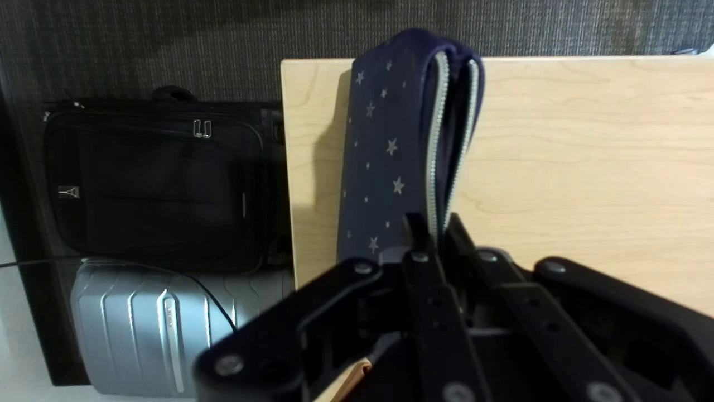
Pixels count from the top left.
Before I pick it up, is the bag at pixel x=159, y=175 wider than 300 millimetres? Yes
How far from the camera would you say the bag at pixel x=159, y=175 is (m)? Maybe 0.81 metres.
